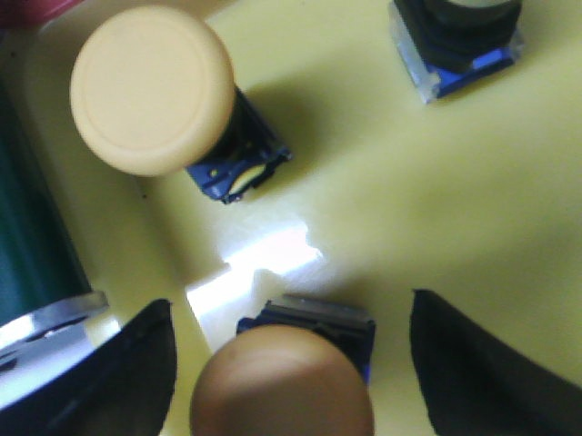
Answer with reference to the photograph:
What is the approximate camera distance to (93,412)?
76mm

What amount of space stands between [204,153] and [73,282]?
0.052 metres

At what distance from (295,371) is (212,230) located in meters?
0.091

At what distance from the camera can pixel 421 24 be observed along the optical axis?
134 millimetres

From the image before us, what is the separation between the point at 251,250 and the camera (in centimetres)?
17.1

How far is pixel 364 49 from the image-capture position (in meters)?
0.170

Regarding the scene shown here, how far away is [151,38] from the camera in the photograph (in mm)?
102

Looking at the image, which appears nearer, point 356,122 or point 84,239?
point 84,239

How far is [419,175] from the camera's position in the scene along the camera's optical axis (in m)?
0.163

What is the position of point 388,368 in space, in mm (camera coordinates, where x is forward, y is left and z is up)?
(160, -34, -57)

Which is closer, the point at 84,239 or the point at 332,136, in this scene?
the point at 84,239

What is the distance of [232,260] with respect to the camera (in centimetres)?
17.2

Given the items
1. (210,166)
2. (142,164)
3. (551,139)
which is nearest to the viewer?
(142,164)

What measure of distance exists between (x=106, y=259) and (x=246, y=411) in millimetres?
83

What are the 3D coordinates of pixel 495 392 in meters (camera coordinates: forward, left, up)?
(0.078, -0.035, -0.032)

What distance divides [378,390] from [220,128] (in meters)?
0.112

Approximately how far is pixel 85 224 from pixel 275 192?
0.219 feet

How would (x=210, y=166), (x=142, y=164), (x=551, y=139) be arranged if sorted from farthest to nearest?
(x=551, y=139) > (x=210, y=166) > (x=142, y=164)

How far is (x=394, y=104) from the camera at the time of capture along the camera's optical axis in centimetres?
16.6

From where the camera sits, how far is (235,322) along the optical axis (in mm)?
170

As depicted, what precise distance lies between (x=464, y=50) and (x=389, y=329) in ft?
0.316

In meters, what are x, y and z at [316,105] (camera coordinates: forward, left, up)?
(0.171, -0.009, 0.040)
